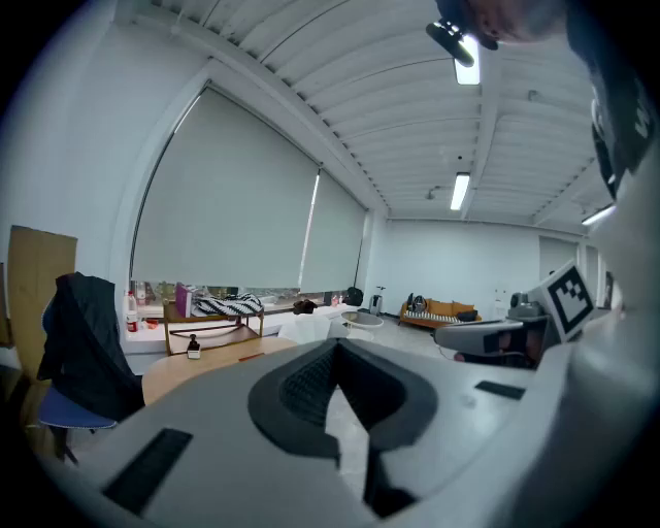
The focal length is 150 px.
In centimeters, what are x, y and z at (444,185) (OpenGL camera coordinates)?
(207.2, 143.3, -232.8)

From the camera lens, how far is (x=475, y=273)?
2.814m

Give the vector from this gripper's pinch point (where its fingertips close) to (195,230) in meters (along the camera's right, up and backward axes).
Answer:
(-1.127, 0.314, -0.898)

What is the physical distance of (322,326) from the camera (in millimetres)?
1760

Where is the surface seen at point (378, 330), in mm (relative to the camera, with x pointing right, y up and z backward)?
(931, -1378, -2916)

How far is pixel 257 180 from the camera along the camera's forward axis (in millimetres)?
1387

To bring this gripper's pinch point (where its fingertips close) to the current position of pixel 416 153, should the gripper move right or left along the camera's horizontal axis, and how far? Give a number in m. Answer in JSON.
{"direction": "right", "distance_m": 1.208}

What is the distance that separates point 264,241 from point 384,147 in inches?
83.04

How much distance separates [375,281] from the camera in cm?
381.7

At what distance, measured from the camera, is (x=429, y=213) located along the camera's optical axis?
3503 mm

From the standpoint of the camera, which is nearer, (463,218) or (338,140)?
(338,140)

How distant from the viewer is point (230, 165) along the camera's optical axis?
1.137 metres

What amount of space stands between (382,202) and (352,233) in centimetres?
123.4

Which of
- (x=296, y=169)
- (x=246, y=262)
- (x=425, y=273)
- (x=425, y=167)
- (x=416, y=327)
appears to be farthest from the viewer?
(x=425, y=273)

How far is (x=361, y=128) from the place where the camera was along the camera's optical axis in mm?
1651

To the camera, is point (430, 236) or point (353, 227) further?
point (430, 236)

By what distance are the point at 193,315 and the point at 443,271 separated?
4.293 m

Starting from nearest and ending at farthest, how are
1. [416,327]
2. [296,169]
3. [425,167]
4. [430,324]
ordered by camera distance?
[296,169] → [425,167] → [430,324] → [416,327]

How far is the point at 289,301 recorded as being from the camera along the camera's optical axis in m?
2.185

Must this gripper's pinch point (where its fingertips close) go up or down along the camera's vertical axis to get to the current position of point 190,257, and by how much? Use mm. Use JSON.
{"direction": "up", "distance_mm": 95}

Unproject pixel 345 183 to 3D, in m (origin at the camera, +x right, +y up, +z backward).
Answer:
(0.237, 1.438, -2.620)

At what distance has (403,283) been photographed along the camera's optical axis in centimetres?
372.3

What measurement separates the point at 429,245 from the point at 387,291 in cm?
158.6

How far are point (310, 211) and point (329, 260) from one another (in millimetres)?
849

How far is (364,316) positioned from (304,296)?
999 mm

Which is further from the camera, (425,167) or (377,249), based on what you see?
(377,249)

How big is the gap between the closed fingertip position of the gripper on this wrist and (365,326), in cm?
186.5
